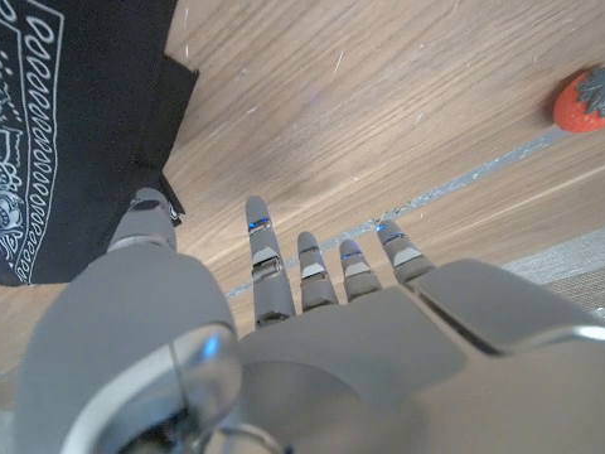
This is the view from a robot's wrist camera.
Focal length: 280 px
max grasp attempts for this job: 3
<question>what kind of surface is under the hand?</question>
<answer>a wood-grain surface</answer>
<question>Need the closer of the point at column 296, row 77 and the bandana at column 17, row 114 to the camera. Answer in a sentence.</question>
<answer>Of the point at column 296, row 77 and the bandana at column 17, row 114, nearest the camera position is the bandana at column 17, row 114.</answer>
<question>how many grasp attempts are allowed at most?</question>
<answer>3 attempts</answer>
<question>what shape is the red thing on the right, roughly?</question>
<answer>rounded, like a strawberry</answer>
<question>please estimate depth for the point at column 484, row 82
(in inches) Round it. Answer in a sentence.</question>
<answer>The point at column 484, row 82 has a depth from the camera of 9 inches.</answer>
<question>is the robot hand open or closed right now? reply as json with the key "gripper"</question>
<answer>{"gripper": "open"}</answer>
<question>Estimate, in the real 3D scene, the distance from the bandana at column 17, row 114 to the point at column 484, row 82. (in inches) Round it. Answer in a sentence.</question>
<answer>Taking depth into account, the bandana at column 17, row 114 and the point at column 484, row 82 are 12 inches apart.</answer>
